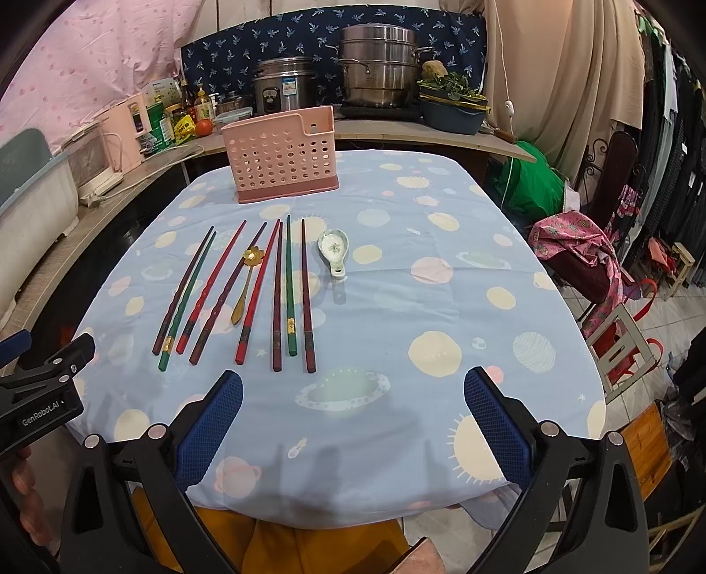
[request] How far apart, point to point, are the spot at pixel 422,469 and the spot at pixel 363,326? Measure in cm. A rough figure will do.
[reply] about 14 centimeters
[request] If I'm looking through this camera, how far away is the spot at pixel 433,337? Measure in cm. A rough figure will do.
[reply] about 24 centimeters
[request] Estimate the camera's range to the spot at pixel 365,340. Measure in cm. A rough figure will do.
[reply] about 24 centimeters
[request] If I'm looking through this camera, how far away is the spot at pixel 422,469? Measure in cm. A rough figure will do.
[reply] about 16 centimeters
